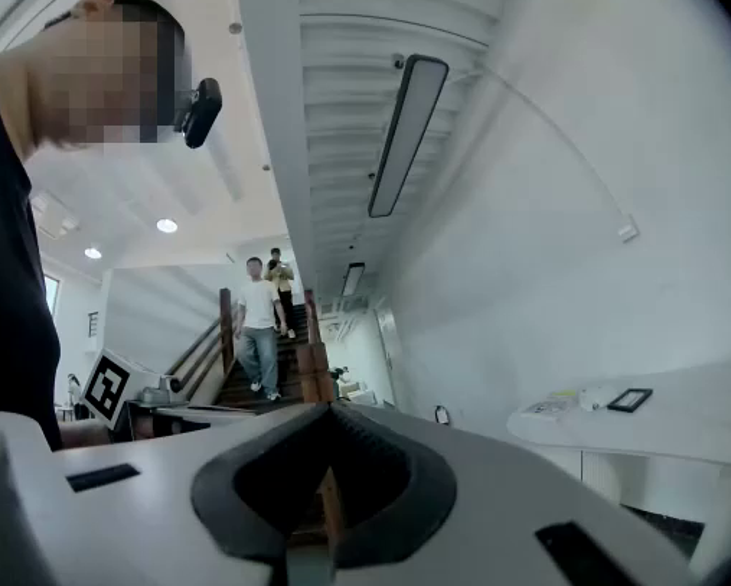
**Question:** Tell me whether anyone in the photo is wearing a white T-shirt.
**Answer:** Yes, someone is.

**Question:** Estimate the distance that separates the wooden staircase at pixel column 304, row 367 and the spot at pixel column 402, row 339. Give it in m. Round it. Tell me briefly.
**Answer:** Just about 2.4 m.

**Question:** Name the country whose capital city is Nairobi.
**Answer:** Nairobi is the capital of Kenya.

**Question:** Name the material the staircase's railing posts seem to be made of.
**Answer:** Brown wood

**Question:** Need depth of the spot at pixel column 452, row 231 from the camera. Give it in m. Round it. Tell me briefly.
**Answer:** Depth: 1.8 m.

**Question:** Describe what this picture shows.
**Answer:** A wide-angle view past dark gripper fingers shows a white-walled indoor space with two people on a staircase, a person in dark clothing close by on the left, and a white table on the right.

